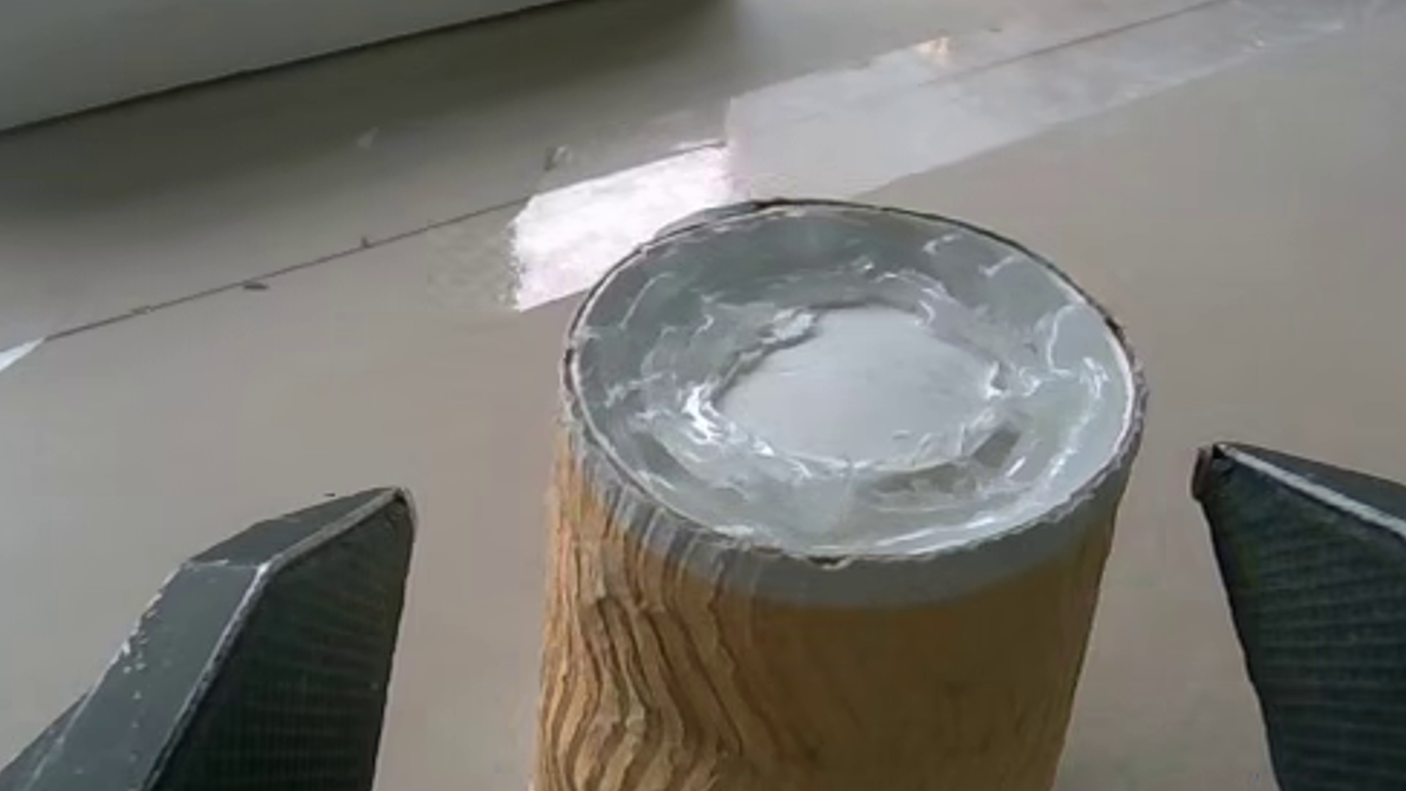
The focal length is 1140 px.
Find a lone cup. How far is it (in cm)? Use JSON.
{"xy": [821, 711], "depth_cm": 9.9}
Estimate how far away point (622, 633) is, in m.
0.104
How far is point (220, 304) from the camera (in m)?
0.235
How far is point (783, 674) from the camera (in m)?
0.098
